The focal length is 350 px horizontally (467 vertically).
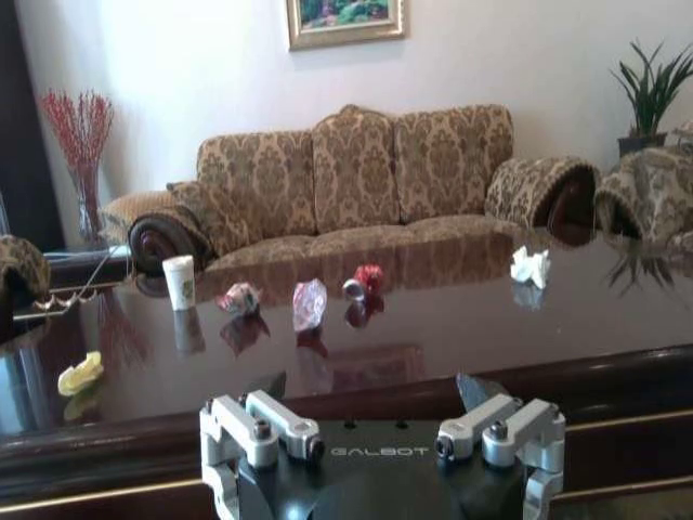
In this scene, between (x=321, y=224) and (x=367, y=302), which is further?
(x=321, y=224)

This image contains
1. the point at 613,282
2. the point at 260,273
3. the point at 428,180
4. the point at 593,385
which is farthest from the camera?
the point at 428,180

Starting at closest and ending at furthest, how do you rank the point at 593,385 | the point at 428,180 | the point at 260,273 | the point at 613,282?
the point at 593,385
the point at 613,282
the point at 260,273
the point at 428,180

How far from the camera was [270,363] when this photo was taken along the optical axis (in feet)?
1.947

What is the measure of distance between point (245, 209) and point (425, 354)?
6.230 ft

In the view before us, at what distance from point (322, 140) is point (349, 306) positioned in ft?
5.454

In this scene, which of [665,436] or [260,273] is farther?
[260,273]

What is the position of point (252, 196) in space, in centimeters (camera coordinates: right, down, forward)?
(-61.0, -33.0, 225.8)

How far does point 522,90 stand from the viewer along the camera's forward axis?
8.265 ft

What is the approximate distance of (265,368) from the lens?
57.9 cm

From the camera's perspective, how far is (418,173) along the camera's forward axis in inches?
88.25

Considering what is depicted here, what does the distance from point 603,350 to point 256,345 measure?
57.6cm

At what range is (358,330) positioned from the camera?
26.39 inches

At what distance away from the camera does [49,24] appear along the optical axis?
2.440 meters

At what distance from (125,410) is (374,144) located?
6.488 feet

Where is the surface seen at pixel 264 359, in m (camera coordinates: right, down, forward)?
(-0.143, 0.121, 0.605)

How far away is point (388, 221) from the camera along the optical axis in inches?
88.57

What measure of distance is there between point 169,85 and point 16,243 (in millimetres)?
1517

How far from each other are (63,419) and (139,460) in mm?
120

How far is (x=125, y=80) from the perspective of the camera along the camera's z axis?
2496 mm

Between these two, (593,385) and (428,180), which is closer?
(593,385)

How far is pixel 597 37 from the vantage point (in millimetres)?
2465

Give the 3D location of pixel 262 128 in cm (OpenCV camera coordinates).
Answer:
(-61.8, -74.2, 254.7)
